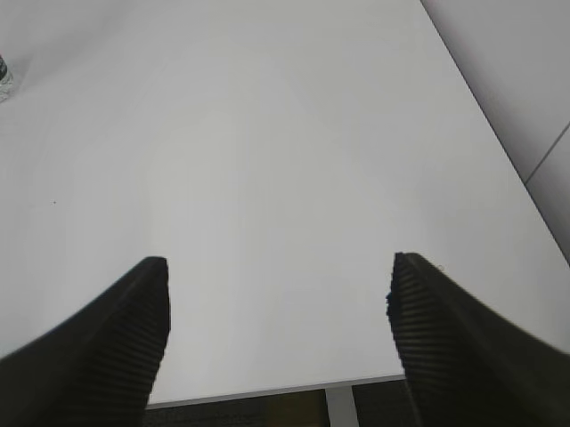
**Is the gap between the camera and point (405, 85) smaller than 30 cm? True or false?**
False

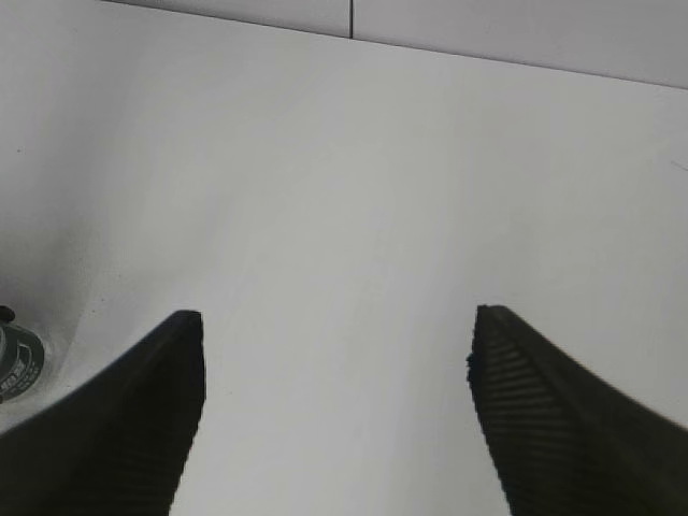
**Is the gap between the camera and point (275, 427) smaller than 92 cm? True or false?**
True

